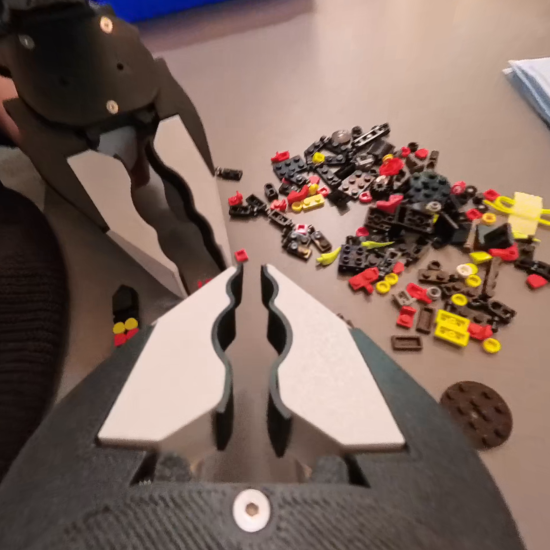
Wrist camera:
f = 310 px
(1) From the camera's point of view, is the spot at pixel 282,317 or the spot at pixel 473,474 farther away? Tell me briefly.
Solution: The spot at pixel 282,317 is the more distant one.
(2) Could you work out the distance between the spot at pixel 473,474 and the spot at pixel 282,317? Tell me briefly.
Solution: Close to 2.3 inches.
(3) What is the true 3D distance from the spot at pixel 44,108 to the spot at pixel 40,220? Tell me briefly.
Solution: It's about 4.9 inches.
